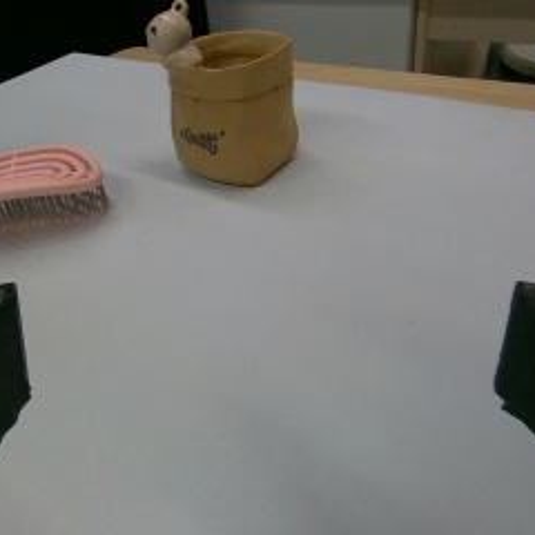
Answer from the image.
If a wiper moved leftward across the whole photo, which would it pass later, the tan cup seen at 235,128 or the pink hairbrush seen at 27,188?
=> the pink hairbrush
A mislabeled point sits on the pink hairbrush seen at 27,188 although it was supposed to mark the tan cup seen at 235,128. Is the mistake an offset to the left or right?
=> left
